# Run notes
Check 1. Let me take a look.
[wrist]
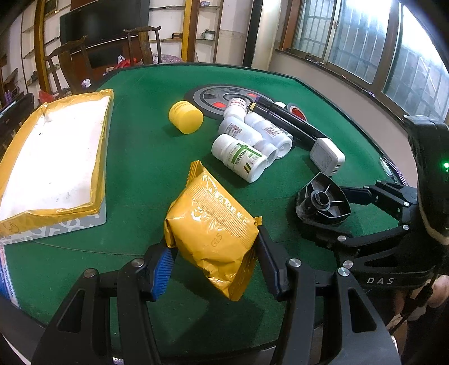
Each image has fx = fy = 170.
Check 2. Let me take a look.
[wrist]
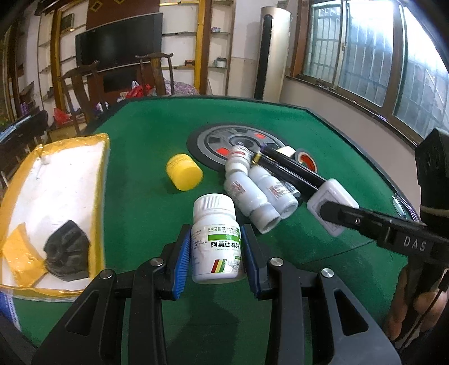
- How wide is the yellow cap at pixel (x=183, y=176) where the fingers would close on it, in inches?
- 1.5 in.
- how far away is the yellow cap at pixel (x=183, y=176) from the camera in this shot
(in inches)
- 8.5 in.
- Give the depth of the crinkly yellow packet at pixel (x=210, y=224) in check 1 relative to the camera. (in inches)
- 3.8 in.
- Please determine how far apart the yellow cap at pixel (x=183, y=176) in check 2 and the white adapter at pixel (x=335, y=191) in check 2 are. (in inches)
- 6.8 in.
